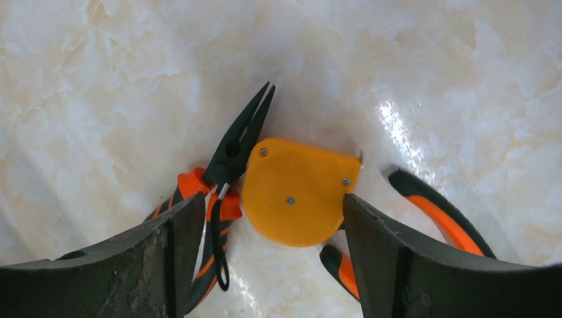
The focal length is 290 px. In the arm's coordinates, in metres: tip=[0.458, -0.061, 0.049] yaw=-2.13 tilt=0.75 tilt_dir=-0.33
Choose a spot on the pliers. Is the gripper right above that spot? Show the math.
Pliers: pixel (225, 169)
Where the gripper would land: (276, 196)
Offset right in the picture ≈ -0.032 m
Offset up in the picture ≈ 0.013 m
Picture right, in the arm's axes = (cos(yaw), sin(yaw)) = (cos(-2.13), sin(-2.13)) = (-0.531, -0.848)
Picture up, in the arm's axes = (-sin(yaw), cos(yaw)) = (0.848, -0.531)
Move = offset right * picture right + offset up * picture up = -0.032 * (-0.531, -0.848) + 0.013 * (0.848, -0.531) = (0.028, 0.020) m
Goal = tip + move = (0.458, -0.061) + (0.028, 0.020) = (0.486, -0.041) m
Distance to move = sqrt(0.028^2 + 0.020^2) = 0.034 m
Lined up (within 0.02 m)? 0.034 >= 0.02, so no
